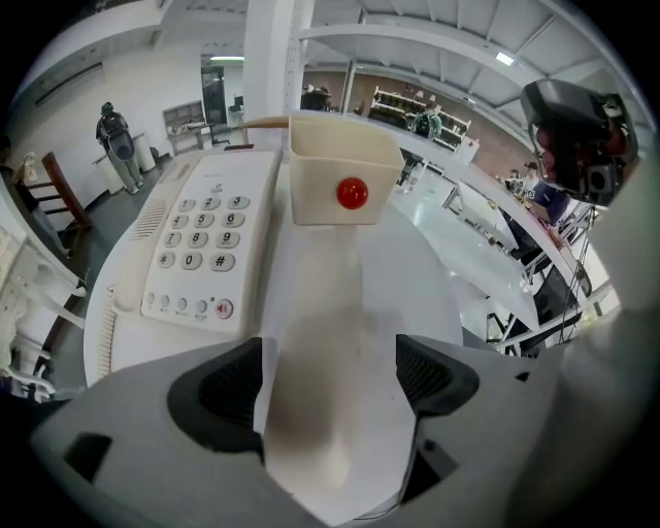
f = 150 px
1. Please tell me the depth of the keypad at (202, 252) as seen from the camera. A rough figure will do.
10 cm
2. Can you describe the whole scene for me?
A gripper is reaching over a white table that holds a white push-button telephone and a cream container with a round red spot on its front. Behind it is a large indoor space with white walls, tables, shelves and a person standing off to the left.
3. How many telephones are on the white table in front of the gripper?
There is one telephone on the table.
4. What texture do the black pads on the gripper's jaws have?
The black pads have a ridged texture.
5. the depth at point (204, 305)? A rough figure will do.
9 cm
6. The keypad at (202, 252) is how far from point (367, 354)? A rough figure will do.
16 cm
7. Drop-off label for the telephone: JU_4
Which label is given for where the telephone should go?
JU_4
